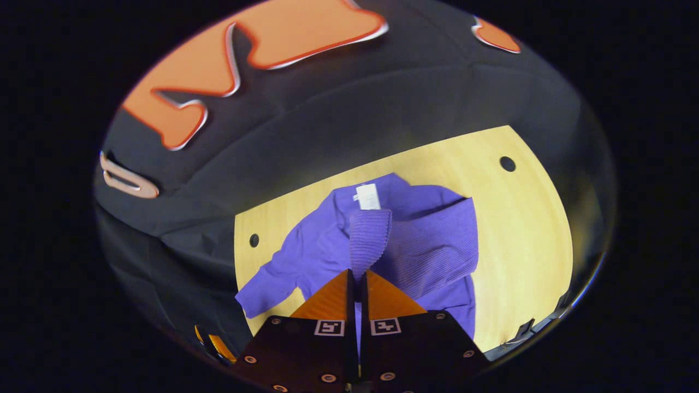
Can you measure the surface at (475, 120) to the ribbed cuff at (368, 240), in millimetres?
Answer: 484 millimetres.
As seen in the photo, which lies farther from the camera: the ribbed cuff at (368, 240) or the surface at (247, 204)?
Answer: The surface at (247, 204).
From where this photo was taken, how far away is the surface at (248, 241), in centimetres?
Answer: 54.5 centimetres.
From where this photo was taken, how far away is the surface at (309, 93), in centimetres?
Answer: 19.8 centimetres.
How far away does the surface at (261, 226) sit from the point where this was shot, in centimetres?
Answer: 54.6 centimetres.
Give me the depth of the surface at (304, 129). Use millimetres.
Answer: 277 millimetres.
